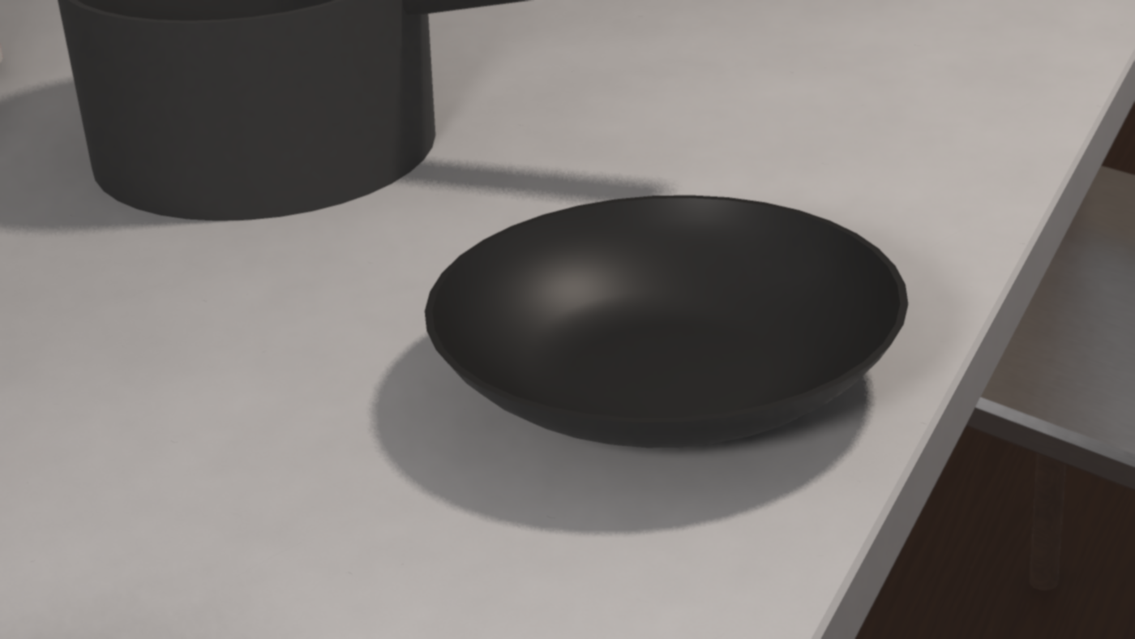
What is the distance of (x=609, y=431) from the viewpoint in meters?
0.740

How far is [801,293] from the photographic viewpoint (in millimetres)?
852

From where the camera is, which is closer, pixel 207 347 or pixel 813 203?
pixel 207 347

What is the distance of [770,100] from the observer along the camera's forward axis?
1.061m

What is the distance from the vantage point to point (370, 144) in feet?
3.215

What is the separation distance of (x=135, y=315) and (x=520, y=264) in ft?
0.539

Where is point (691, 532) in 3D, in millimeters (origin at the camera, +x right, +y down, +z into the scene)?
(42, 72, 735)

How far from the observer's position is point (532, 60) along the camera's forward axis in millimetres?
1125

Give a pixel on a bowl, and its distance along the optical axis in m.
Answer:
(666, 318), 0.862 m

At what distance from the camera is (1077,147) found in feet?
3.261

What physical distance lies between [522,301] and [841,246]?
127 millimetres

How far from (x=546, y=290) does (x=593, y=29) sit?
329mm

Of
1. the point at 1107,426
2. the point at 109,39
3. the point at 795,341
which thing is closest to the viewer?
the point at 795,341

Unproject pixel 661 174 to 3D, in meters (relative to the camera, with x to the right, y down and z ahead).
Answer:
(0.043, -0.066, 0.992)

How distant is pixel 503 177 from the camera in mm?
998

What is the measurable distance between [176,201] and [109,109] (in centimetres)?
5.1

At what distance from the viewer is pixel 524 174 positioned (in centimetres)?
100.0

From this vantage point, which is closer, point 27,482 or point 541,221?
point 27,482
